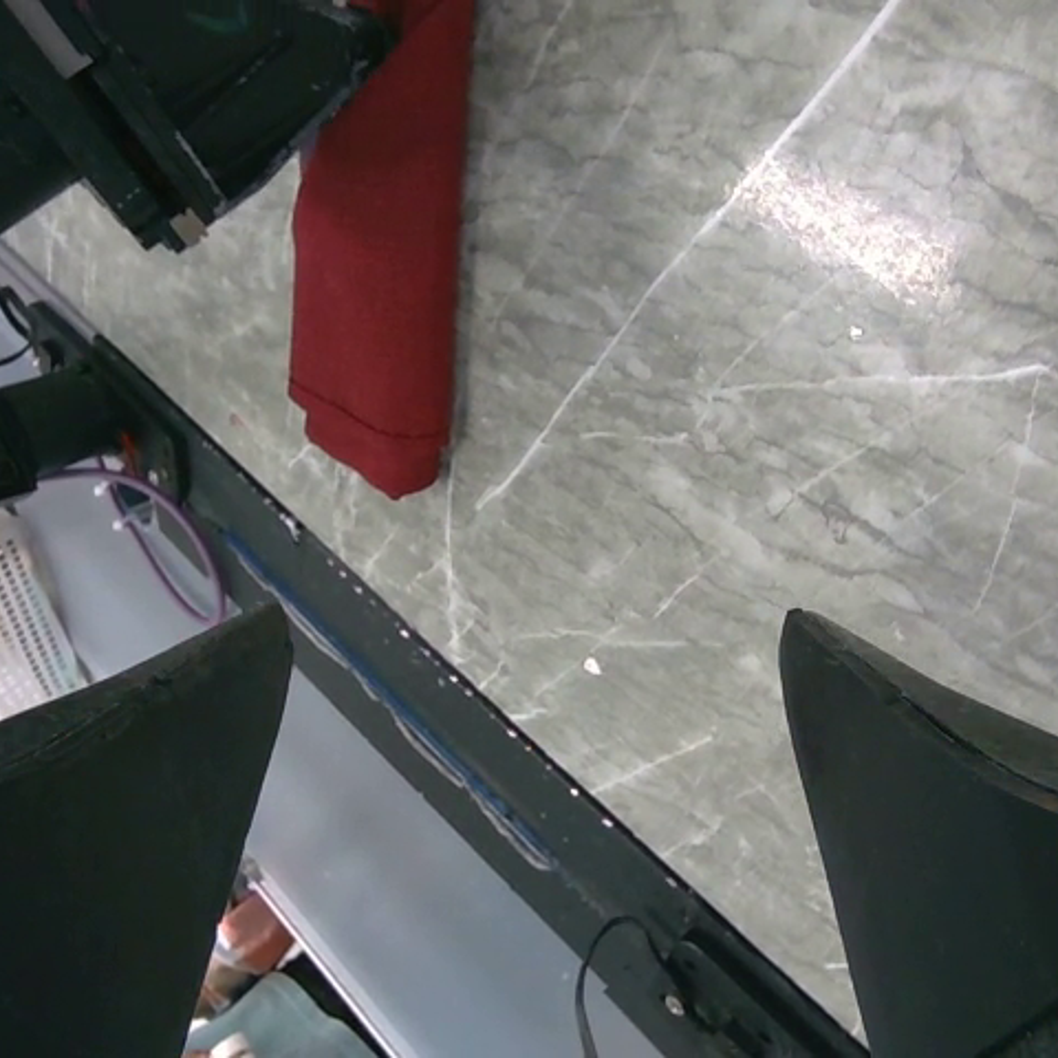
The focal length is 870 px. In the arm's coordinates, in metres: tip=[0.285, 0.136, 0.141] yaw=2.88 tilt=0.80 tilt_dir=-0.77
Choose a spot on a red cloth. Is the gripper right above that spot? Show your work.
Red cloth: pixel (384, 166)
Spot straight below the gripper: (868, 417)
Gap right in the picture ≈ -0.167 m
Gap up in the picture ≈ 0.052 m
Picture right, in the arm's axes = (cos(yaw), sin(yaw)) = (cos(2.88), sin(2.88)) = (-0.966, 0.259)
Picture up, in the arm's axes = (-sin(yaw), cos(yaw)) = (-0.259, -0.966)
Move = gap right * picture right + gap up * picture up = -0.167 * (-0.966, 0.259) + 0.052 * (-0.259, -0.966) = (0.148, -0.093) m
New position = tip + move = (0.285, 0.136) + (0.148, -0.093) = (0.433, 0.043) m
Distance to move = sqrt(0.148^2 + (-0.093)^2) = 0.175 m
Lined up (within 0.02 m)? 0.175 >= 0.02, so no
